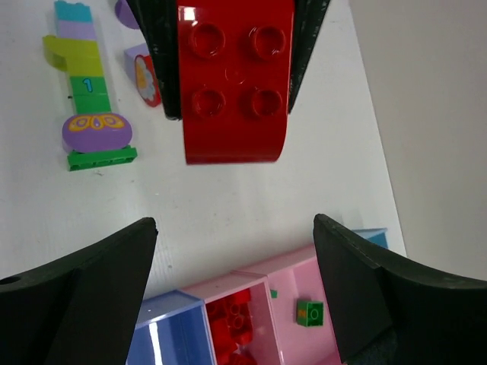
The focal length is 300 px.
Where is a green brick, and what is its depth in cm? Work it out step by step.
Position in the image: (310, 315)
Endpoints: (310, 301), (310, 326)
Apparent size = 326 - 301 = 25 px
Physical size ≈ 3.4 cm
Depth = focal length × physical size / apparent size = 300 × 3.4 / 25 = 40.8 cm
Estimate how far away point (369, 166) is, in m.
0.56
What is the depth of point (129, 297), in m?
0.11
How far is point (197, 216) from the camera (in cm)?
36.7
